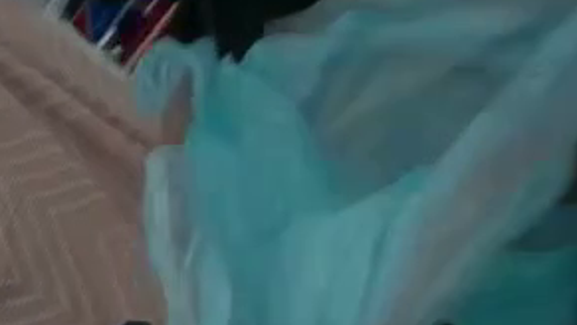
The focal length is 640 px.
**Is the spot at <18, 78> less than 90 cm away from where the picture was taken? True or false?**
False

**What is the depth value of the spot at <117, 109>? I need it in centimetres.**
Roughly 145 cm.

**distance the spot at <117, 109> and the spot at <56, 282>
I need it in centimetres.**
About 43 cm.

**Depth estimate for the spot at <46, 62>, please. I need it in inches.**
It's about 56 in away.

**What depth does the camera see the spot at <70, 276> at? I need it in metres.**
Approximately 1.23 m.

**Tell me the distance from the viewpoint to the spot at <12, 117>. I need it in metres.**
Close to 1.32 m.

